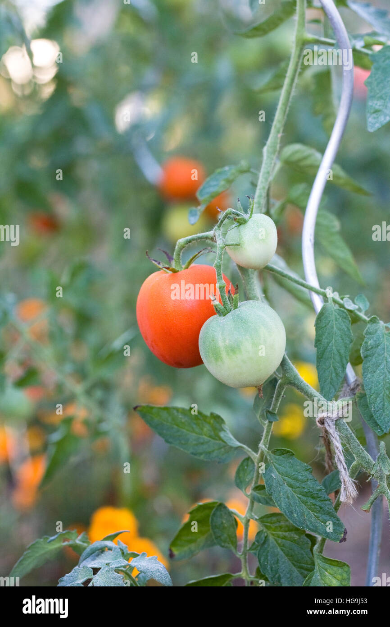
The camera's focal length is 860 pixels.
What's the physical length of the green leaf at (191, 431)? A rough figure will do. 7 cm
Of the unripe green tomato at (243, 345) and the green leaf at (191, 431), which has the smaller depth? the unripe green tomato
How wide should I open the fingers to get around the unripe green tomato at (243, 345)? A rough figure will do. 5 cm
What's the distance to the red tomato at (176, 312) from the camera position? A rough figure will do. 54 cm
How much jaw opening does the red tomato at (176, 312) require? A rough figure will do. 6 cm
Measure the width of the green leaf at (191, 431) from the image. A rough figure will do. 3 cm
